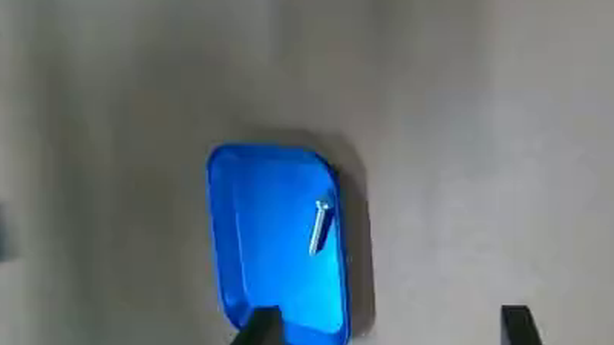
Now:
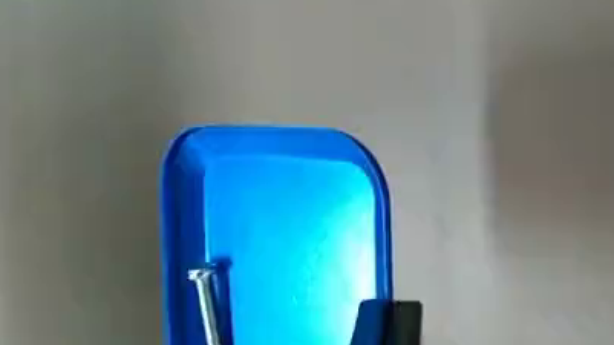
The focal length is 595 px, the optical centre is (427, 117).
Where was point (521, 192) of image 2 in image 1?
[386, 80]
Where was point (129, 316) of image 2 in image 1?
[56, 228]
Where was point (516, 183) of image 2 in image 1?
[381, 71]
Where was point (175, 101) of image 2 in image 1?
[76, 14]
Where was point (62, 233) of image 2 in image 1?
out of view
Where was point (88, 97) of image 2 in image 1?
out of view
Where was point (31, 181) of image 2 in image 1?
out of view
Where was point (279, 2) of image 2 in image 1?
out of view
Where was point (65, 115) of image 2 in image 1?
out of view
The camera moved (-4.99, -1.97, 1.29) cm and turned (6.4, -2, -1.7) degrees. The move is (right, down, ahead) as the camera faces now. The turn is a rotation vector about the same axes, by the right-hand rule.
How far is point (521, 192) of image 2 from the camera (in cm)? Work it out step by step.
In image 1: (386, 80)
Lens distortion: small
Corrected for the turn = (386, 80) rotated by (-6.4, 2, 1.7) degrees = (407, 146)
Disparity in x = 407 − 521 = -114 px
Pixels from centre = 407 − 427 = -20 px
Depth = (focal length × move right − pixels from centre × move ahead) / disparity = (595 × (-4.99) − (-20) × 1.29) / (-114) = (-2969.05 − (-25.8)) / (-114) = -2943.25 / (-114) = 25.8 cm
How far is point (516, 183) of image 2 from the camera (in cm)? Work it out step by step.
In image 1: (381, 71)
Lens distortion: small
Corrected for the turn = (381, 71) rotated by (-6.4, 2, 1.7) degrees = (402, 137)
Disparity in x = 402 − 516 = -114 px
Pixels from centre = 402 − 427 = -25 px
Depth = (focal length × move right − pixels from centre × move ahead) / disparity = (595 × (-4.99) − (-25) × 1.29) / (-114) = (-2969.05 − (-32.25)) / (-114) = -2936.8 / (-114) = 25.8 cm
